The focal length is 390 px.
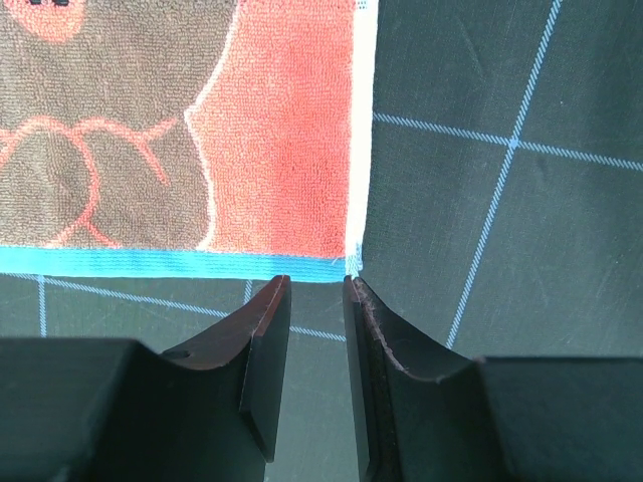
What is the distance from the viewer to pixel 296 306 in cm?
19.7

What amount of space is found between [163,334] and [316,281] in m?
0.09

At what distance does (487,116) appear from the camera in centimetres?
16.5

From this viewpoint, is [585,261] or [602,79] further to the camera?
[585,261]

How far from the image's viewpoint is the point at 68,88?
6.52 inches

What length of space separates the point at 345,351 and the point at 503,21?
6.45 inches

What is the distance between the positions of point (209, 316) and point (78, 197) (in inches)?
3.27

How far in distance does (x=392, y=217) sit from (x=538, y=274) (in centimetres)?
7.4

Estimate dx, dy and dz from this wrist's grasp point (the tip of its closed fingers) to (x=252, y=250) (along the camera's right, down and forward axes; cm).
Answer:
(-3.0, -1.3, 3.5)

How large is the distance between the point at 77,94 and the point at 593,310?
0.25 m

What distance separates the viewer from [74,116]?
168mm

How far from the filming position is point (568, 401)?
32mm

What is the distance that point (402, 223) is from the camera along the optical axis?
181mm

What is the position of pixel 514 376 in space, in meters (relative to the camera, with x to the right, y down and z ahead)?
(0.016, 0.011, 0.033)

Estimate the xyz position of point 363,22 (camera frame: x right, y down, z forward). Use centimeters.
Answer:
(1.6, -8.6, 15.5)

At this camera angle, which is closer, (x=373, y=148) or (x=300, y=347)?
(x=373, y=148)

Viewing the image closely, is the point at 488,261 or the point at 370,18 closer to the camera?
the point at 370,18

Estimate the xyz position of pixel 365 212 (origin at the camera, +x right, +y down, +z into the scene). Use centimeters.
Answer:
(1.9, -1.3, 17.9)

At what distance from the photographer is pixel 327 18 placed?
6.05 inches

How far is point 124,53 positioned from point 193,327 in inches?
5.17

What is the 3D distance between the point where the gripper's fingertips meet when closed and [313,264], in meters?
0.04

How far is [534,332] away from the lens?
0.19 m

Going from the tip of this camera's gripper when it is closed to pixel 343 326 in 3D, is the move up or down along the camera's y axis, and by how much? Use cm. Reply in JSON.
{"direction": "down", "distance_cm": 2.5}

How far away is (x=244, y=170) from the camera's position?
173 mm

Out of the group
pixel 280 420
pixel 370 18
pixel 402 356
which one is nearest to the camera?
pixel 402 356

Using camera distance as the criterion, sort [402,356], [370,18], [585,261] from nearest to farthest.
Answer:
[402,356] → [370,18] → [585,261]

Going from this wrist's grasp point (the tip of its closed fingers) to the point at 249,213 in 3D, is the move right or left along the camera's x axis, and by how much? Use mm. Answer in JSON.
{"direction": "left", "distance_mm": 31}
